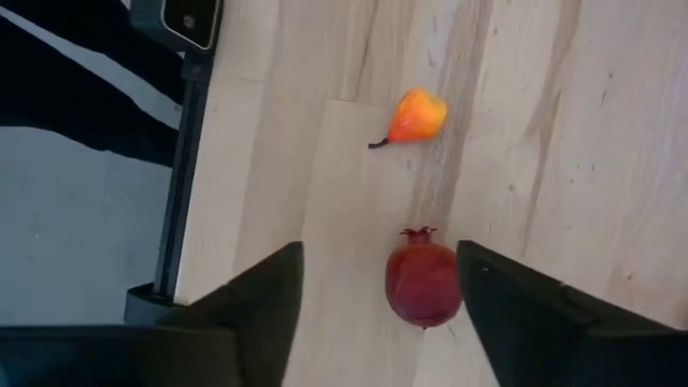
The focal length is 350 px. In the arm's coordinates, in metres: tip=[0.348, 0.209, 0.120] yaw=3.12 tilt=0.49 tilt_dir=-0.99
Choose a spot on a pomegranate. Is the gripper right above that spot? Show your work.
Pomegranate: pixel (421, 277)
Where the gripper would land: (413, 231)
Error right in the image ≈ 0.007 m
Error up in the image ≈ -0.022 m
Image right, in the arm's axes = (cos(yaw), sin(yaw)) = (cos(3.12), sin(3.12)) = (-1.000, 0.022)
Image up, in the arm's axes = (-sin(yaw), cos(yaw)) = (-0.022, -1.000)
Move = error right * image right + error up * image up = 0.007 * (-1.000, 0.022) + (-0.022) * (-0.022, -1.000) = (-0.007, 0.022) m
Target = tip + move = (0.348, 0.209) + (-0.007, 0.022) = (0.341, 0.231) m
Distance to move = sqrt((-0.007)^2 + 0.022^2) = 0.023 m
Lined up (within 0.02 m)? 0.023 >= 0.02, so no
